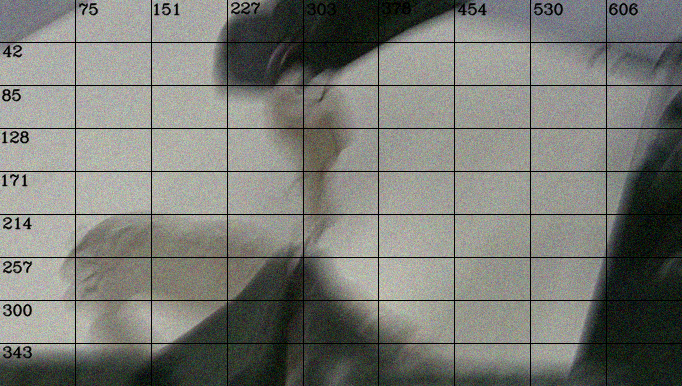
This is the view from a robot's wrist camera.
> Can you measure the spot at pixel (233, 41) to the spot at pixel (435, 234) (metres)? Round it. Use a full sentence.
As the crow flies, the spot at pixel (233, 41) to the spot at pixel (435, 234) is 0.37 meters.
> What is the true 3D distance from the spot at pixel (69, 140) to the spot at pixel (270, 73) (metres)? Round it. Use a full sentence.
The Euclidean distance from the spot at pixel (69, 140) to the spot at pixel (270, 73) measures 0.48 meters.
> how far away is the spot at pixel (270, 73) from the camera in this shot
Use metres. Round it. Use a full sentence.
In this image, the depth of the spot at pixel (270, 73) is roughly 0.14 meters.
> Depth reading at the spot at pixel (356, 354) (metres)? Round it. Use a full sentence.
The spot at pixel (356, 354) has a depth from the camera of 0.08 meters.
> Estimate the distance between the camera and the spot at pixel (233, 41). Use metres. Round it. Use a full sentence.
The estimated depth of the spot at pixel (233, 41) from the camera is 0.15 meters.
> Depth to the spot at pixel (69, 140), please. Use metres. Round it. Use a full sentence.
From where the picture was taken, the spot at pixel (69, 140) is about 0.55 meters away.
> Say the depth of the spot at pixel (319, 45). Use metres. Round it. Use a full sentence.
The distance between the camera and the spot at pixel (319, 45) comes out to 0.13 meters.
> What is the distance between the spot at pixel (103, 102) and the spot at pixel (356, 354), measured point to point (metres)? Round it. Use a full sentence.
Measured in 3D, the distance from the spot at pixel (103, 102) to the spot at pixel (356, 354) is 0.59 meters.
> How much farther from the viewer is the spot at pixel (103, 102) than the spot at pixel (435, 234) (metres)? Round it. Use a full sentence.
With the spot at pixel (435, 234) set to zero depth, the spot at pixel (103, 102) sits at 0.10 meters.
